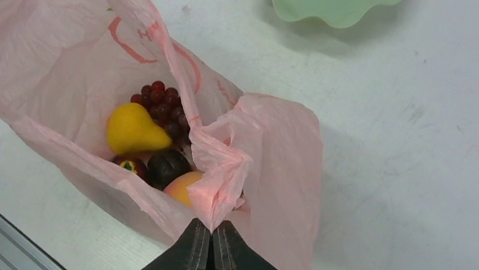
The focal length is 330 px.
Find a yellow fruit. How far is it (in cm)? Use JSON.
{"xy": [134, 133], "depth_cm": 42.2}
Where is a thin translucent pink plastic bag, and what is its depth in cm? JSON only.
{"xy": [44, 52], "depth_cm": 33.2}
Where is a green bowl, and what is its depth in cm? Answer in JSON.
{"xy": [340, 3], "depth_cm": 48.1}
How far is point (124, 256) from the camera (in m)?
0.46
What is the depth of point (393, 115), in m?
0.44
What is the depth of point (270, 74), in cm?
48.3
